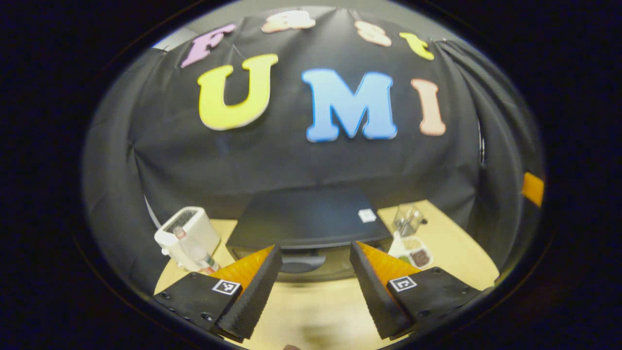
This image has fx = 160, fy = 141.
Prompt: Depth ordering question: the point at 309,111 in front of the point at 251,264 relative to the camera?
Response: No.

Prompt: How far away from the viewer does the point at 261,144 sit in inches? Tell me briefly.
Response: About 22.4 inches from the camera.

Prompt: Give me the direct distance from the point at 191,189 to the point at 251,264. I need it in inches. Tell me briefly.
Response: Approximately 29.7 inches.

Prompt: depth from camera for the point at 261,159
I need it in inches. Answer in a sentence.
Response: It's 23.3 inches away.

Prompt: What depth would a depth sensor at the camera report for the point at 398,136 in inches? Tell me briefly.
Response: 23.1 inches or so.

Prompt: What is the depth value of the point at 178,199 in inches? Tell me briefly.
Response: Roughly 24.3 inches.

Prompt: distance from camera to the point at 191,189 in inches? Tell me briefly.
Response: About 24.1 inches.

